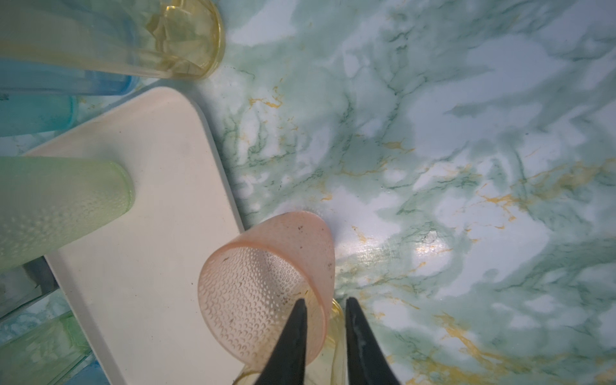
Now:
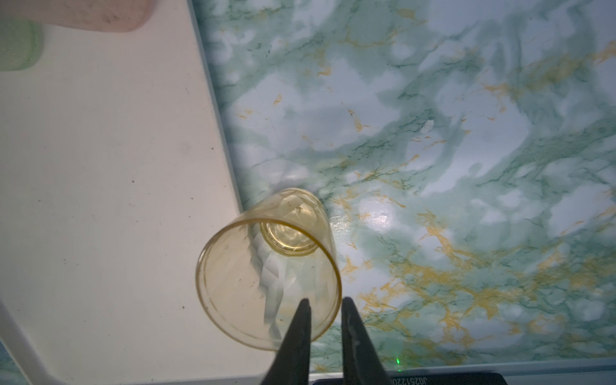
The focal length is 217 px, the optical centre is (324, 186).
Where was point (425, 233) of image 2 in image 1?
[446, 333]
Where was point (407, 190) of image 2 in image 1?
[419, 293]
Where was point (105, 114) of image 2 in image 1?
[174, 236]
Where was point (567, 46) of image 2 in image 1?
[579, 152]
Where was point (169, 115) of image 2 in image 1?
[214, 236]
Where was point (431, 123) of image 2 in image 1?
[434, 234]
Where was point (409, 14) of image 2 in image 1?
[395, 146]
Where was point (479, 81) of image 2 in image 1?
[479, 195]
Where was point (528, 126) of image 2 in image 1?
[547, 233]
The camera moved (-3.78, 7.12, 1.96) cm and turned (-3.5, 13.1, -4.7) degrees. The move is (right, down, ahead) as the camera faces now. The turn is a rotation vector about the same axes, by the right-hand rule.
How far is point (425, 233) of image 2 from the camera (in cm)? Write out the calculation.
Match in image 1: (446, 333)
Lens distortion: small, but non-square pixels can throw off triangulation
Depth ≈ 18.1 cm
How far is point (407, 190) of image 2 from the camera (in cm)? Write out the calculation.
Match in image 1: (419, 293)
Lens distortion: small, but non-square pixels can throw off triangulation
Depth ≈ 17.2 cm
